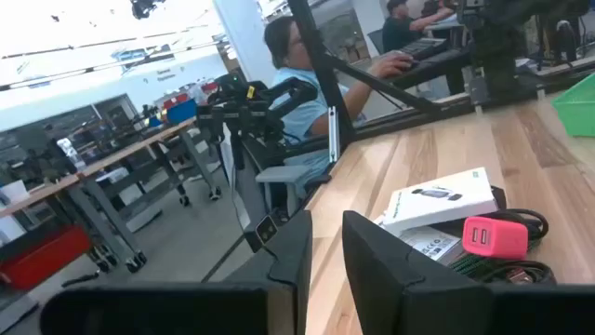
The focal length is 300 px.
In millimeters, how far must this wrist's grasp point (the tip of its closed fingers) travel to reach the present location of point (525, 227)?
252

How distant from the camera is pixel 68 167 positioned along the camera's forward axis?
2.621 m

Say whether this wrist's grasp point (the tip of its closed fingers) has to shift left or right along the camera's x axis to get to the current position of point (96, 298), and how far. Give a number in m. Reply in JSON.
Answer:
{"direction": "left", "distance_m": 0.035}

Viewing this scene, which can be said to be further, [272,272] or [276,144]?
[276,144]

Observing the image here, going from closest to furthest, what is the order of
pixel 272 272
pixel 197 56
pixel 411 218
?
1. pixel 272 272
2. pixel 411 218
3. pixel 197 56

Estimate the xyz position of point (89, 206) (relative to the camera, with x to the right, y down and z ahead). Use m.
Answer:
(-1.852, 0.329, 2.660)

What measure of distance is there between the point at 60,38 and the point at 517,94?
15.379 feet

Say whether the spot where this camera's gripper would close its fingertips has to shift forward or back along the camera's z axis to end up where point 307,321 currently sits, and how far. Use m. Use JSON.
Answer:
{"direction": "forward", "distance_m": 0.209}

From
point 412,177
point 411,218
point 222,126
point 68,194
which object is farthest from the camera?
point 68,194

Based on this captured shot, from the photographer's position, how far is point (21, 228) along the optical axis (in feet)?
8.433

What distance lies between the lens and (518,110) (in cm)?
58.0

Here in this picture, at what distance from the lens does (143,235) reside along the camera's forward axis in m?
3.327

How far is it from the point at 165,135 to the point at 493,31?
3.033 metres

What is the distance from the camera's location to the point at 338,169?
67.6 centimetres

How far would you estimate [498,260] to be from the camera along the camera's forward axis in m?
0.278

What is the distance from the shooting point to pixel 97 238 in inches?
106.00

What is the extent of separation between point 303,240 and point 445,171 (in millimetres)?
468

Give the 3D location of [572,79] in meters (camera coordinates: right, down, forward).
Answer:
(0.524, -0.171, 0.573)

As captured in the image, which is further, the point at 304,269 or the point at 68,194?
the point at 68,194

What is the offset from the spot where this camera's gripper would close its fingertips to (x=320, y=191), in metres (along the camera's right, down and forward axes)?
(0.034, 0.026, 0.502)

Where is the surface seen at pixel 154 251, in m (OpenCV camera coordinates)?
(-1.338, 0.770, 2.803)

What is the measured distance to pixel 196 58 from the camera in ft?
14.345

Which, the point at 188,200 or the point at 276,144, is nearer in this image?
the point at 276,144

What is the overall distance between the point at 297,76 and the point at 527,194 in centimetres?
81.2

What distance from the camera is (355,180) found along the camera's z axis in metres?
0.590

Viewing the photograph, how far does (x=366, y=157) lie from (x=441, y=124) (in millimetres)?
182

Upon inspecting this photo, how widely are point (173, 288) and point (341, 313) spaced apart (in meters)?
0.313
